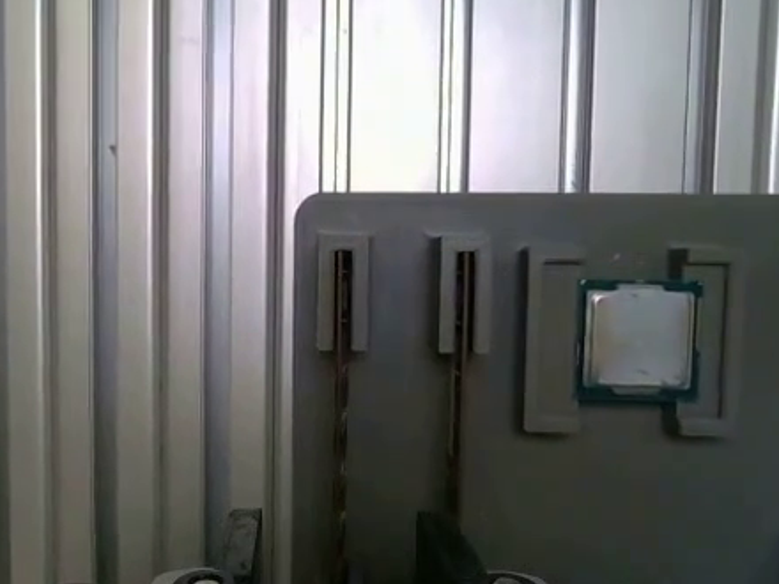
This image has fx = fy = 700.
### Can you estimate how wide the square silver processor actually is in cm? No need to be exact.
3

